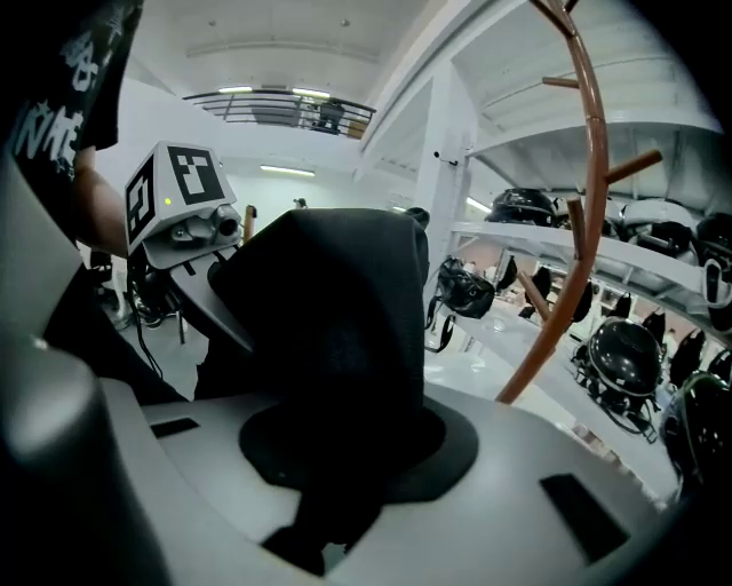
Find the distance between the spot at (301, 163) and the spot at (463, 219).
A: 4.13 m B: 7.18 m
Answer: A
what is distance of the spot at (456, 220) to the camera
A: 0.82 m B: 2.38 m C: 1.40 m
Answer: A
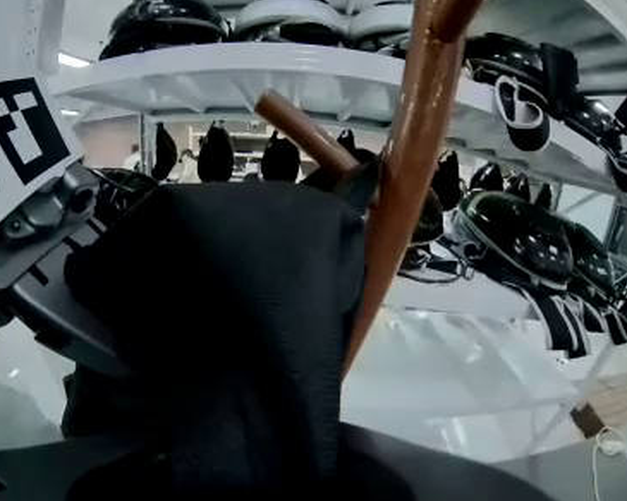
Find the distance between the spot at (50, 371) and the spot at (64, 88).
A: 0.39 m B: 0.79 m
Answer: B
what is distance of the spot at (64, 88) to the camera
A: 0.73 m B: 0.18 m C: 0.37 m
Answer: C
